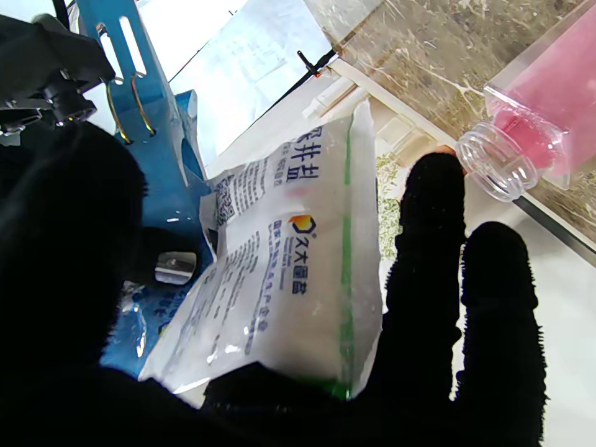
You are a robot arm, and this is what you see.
In this image, the depth of the surface at (495, 185) is roughly 18.7 centimeters.
The photo places the surface at (547, 92) at a depth of 16.3 centimeters.
Looking through the camera, the surface at (586, 180) is about 35.6 centimeters away.
Judging by eye, the surface at (349, 110) is 95.9 centimeters from the camera.
Along the camera's viewing axis, the surface at (518, 221) is 59.2 centimeters out.
The surface at (442, 19) has a depth from the camera of 36.4 centimeters.
The range from the camera to the surface at (578, 404) is 45.2 centimeters.
Straight-line distance, the surface at (518, 221) to the surface at (349, 110): 54.3 centimeters.
